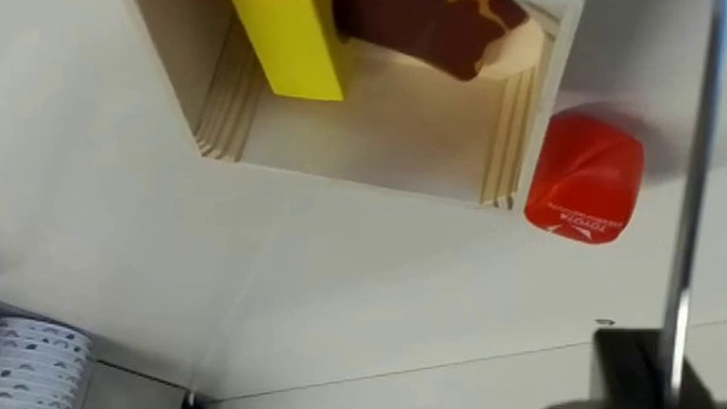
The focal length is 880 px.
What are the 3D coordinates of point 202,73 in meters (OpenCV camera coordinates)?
(-0.059, -0.048, 0.346)

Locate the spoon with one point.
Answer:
(710, 93)

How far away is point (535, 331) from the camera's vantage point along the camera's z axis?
2.121 feet

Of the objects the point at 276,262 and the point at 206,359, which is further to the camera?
the point at 206,359

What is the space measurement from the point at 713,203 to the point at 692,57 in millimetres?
118

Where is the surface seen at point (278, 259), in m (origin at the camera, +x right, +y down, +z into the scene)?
(-0.058, 0.039, 0.626)

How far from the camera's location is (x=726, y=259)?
47.6 centimetres

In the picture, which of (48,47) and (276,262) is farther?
(276,262)

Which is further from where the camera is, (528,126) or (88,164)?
(88,164)

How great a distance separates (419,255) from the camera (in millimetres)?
566

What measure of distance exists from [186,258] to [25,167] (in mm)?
134

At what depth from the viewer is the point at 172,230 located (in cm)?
62.0

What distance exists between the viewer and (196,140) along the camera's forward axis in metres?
0.35

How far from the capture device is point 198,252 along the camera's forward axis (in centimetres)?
65.0

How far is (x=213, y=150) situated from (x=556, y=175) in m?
0.14

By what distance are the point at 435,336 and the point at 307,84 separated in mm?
395

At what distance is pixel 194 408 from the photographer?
1.10m

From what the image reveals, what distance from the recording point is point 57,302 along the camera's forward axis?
2.777 feet
